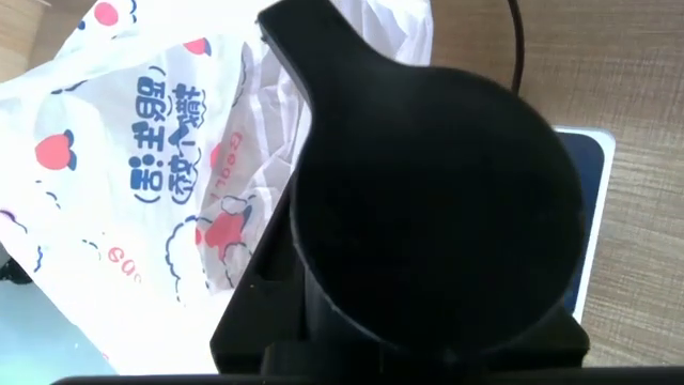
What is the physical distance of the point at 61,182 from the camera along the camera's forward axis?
241 millimetres

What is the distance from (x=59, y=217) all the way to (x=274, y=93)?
0.184m

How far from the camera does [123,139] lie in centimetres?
27.9

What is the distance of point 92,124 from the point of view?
265 millimetres

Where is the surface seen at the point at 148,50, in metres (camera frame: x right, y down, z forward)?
(-0.139, -0.100, 0.249)

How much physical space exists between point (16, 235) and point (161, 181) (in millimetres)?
108

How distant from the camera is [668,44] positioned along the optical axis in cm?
20.0

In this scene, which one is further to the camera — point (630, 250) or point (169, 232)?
point (169, 232)

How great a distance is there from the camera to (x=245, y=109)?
0.321 meters

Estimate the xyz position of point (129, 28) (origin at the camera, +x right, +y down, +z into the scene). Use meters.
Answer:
(-0.146, -0.112, 0.239)

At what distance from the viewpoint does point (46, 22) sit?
520 mm

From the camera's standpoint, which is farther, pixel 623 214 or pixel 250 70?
pixel 250 70

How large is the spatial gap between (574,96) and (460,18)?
9.3 centimetres

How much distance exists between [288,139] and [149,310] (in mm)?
170

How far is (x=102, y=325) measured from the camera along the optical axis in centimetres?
21.0

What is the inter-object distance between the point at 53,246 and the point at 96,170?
0.243ft

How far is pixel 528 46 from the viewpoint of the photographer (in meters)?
0.228

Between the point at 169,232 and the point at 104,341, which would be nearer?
the point at 104,341

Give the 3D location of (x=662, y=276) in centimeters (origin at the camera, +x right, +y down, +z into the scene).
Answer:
(17.5, 4.7, 18.6)

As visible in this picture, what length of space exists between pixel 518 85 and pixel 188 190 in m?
0.268

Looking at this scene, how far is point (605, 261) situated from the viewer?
19.6 centimetres
